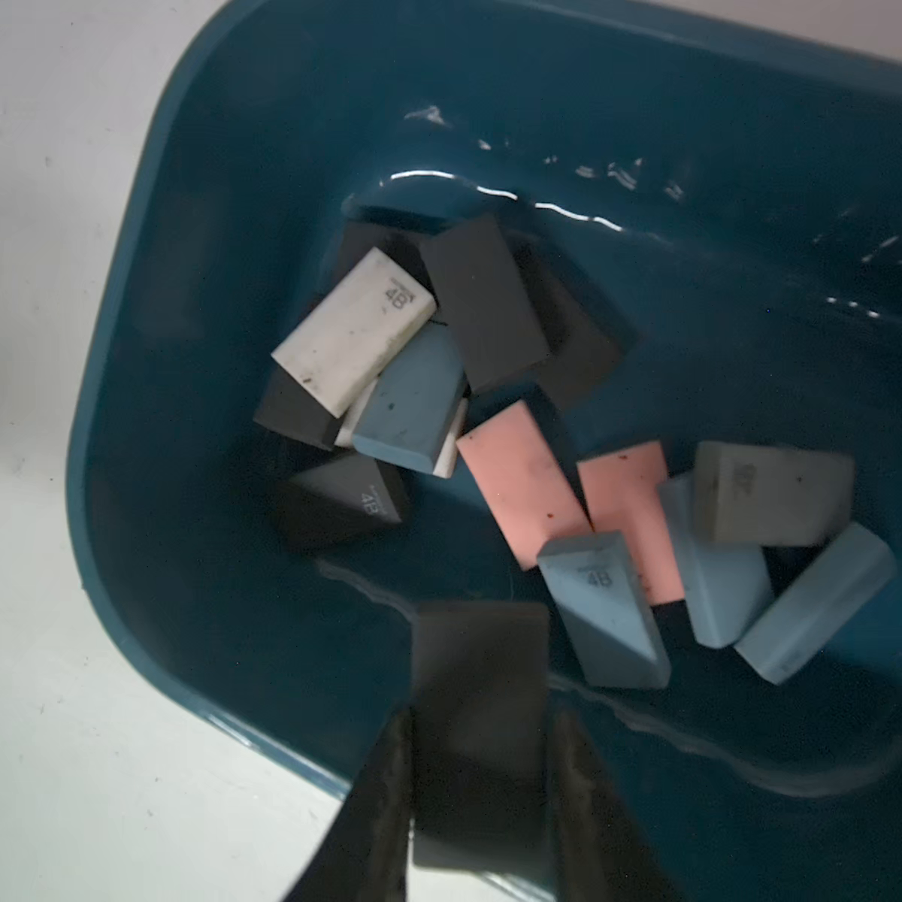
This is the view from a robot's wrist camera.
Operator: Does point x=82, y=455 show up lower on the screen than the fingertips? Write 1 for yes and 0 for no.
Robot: 0.
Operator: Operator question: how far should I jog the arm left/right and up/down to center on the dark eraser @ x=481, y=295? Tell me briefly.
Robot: Approximately 0.001 m right and 0.059 m up.
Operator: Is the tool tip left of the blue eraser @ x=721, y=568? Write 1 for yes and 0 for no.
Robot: 1
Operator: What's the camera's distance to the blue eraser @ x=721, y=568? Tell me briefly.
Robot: Roughly 0.140 m from the viewpoint.
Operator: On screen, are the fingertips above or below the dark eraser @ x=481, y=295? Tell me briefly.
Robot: The fingertips appear below the dark eraser @ x=481, y=295 in the picture.
